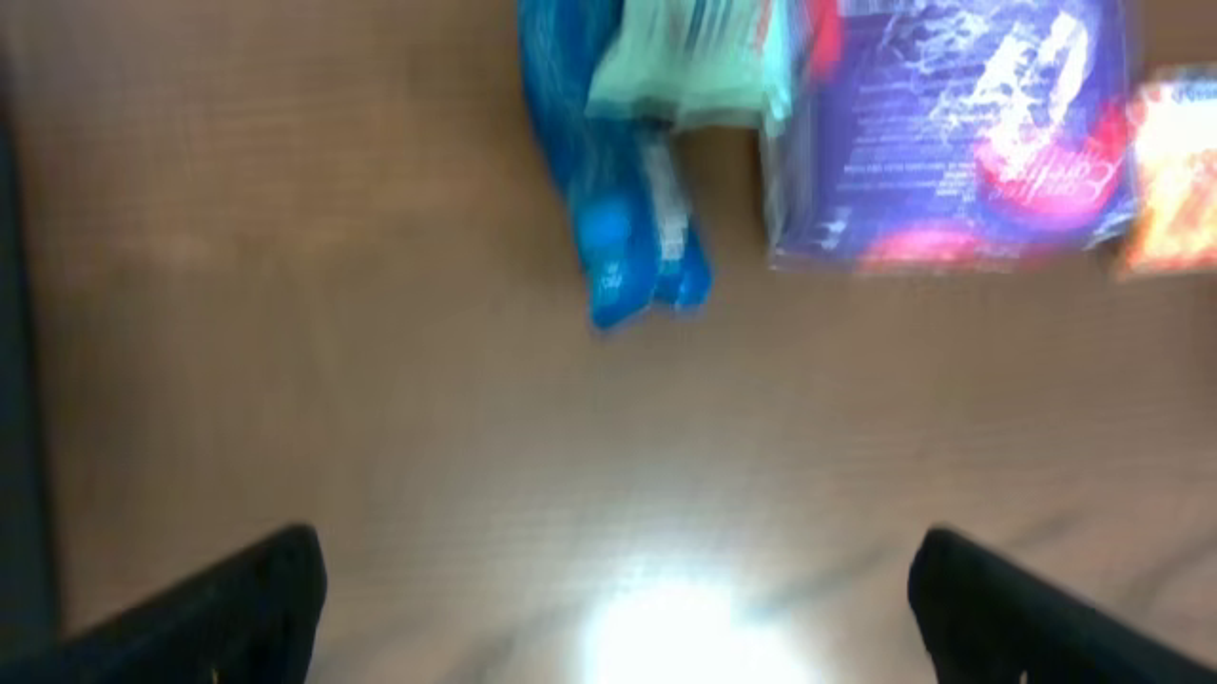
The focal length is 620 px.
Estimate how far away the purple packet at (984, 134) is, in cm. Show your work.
Real size ~ 12.1 cm
Edge pixels: (778, 134), (1126, 134)
Size in the image = 1126 - 778 = 348 px
Distance from the camera = focal length * real size / size in the image = 620 * 12.1 / 348 = 21.6 cm
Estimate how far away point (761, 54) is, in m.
0.230
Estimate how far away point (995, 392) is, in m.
0.274
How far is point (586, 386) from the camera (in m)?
0.279
